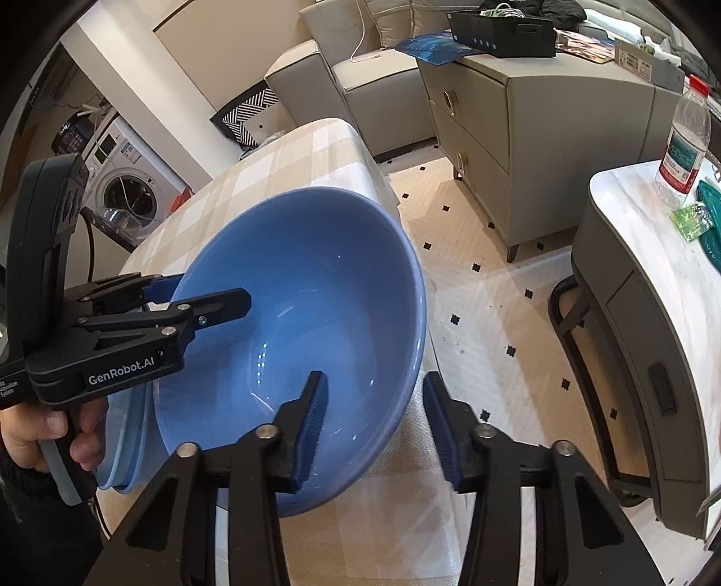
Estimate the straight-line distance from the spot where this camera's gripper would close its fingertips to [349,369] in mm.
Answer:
29

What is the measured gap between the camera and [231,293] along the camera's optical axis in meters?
0.150

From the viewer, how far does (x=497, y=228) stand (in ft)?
1.824

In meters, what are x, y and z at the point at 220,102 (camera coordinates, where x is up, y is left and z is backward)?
(1.219, 0.893, -1.071)

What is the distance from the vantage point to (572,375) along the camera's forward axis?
0.478 m

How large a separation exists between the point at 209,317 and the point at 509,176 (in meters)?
0.465

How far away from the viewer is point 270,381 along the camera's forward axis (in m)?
0.171

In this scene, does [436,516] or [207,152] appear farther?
[207,152]

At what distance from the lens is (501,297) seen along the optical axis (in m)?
0.608

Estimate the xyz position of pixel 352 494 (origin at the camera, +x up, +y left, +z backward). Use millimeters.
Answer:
(-116, 14, -147)

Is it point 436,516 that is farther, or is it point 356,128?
point 356,128

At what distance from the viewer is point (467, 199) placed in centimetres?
76.0

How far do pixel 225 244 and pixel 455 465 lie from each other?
18.0cm

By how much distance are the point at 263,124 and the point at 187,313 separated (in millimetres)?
1713

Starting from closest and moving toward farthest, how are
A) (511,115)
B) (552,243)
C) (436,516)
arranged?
(436,516), (511,115), (552,243)

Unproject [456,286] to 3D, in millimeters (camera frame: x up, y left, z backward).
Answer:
(61, -203, -658)

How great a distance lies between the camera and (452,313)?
2.081 feet

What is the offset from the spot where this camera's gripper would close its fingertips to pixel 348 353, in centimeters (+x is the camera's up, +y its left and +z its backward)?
(1.2, 1.6, -2.9)

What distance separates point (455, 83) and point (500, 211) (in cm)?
27.8

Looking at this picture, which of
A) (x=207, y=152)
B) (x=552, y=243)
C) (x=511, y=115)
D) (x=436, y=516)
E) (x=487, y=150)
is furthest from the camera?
(x=207, y=152)

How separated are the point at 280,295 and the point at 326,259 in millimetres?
45

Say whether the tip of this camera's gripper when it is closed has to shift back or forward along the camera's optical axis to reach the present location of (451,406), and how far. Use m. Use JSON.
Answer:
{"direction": "back", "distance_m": 0.037}

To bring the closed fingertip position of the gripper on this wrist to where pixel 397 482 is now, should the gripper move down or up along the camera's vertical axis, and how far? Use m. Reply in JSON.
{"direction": "down", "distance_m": 0.066}

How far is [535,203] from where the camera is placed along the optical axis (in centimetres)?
42.6

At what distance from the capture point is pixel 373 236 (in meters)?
0.128

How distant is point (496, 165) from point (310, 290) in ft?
1.411
